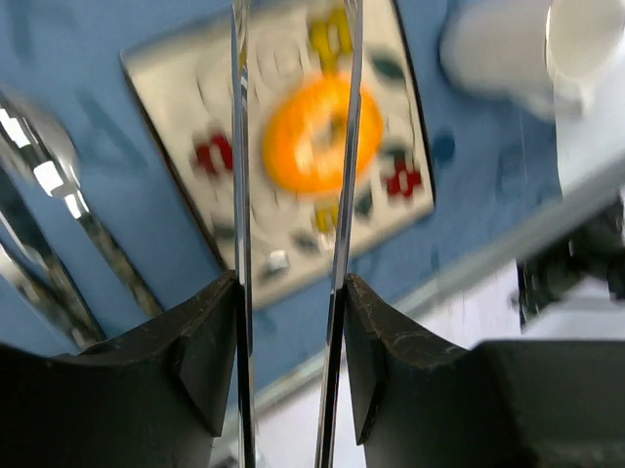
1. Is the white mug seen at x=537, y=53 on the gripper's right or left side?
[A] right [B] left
A
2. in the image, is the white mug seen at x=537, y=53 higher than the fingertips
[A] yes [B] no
A
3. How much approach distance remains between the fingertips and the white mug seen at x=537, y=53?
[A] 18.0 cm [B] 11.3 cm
A
